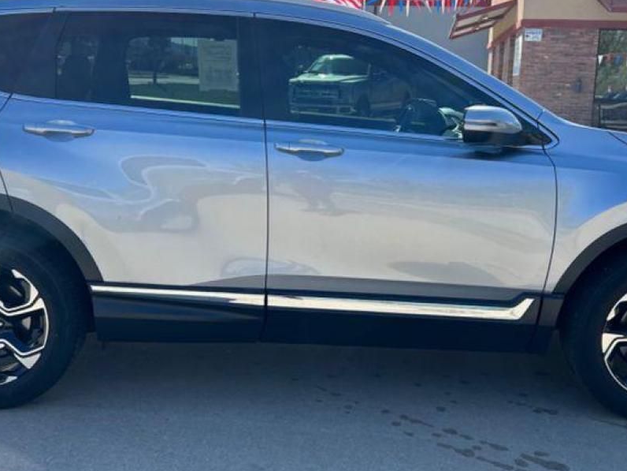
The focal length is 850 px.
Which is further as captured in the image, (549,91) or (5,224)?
(549,91)

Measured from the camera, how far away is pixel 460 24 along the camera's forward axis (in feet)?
78.0

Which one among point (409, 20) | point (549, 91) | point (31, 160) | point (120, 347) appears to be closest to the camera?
point (31, 160)

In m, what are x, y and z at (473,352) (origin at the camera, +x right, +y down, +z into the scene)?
(0.90, 0.65, 4.77)

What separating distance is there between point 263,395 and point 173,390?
1.49 feet

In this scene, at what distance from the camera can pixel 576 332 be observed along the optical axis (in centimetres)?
392

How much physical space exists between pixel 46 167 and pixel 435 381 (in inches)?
88.7

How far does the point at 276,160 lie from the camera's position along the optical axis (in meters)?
3.73

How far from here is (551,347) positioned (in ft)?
16.8

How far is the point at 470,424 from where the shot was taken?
397 cm

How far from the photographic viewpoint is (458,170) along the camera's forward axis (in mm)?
3759

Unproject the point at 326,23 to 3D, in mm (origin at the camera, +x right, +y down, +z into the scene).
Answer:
(61, -987, 3935)

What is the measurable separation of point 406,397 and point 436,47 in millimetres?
1723

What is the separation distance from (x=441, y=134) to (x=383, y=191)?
1.33ft

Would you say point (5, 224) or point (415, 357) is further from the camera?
point (415, 357)

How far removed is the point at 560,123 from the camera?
3.95m

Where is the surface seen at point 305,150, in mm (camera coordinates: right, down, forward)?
(-36, -375, 3728)

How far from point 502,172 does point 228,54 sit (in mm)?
1359

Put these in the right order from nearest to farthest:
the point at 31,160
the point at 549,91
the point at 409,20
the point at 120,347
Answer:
the point at 31,160 < the point at 120,347 < the point at 549,91 < the point at 409,20

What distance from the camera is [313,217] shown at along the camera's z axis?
12.3ft

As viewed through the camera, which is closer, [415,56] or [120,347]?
[415,56]

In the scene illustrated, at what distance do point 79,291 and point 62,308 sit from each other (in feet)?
0.38

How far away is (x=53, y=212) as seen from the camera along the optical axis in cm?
374
